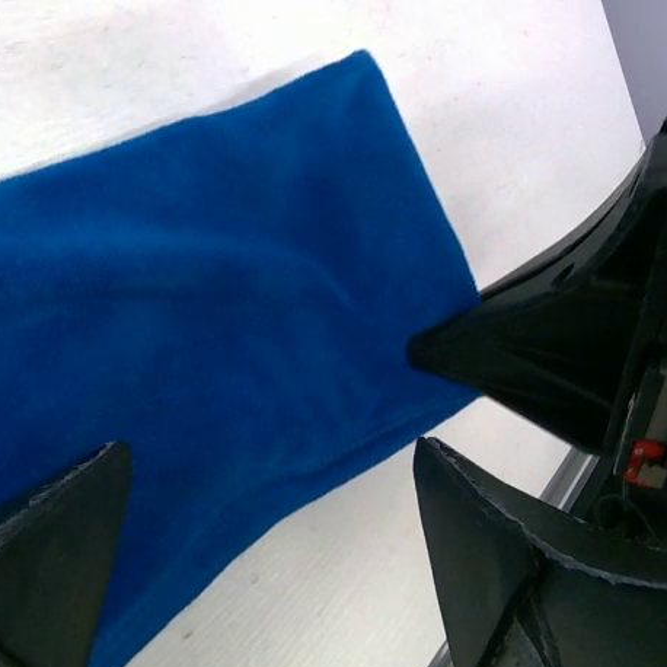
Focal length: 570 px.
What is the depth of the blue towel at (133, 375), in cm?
19.6
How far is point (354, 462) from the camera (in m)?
0.236
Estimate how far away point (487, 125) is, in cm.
34.0
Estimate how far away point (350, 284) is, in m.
0.223
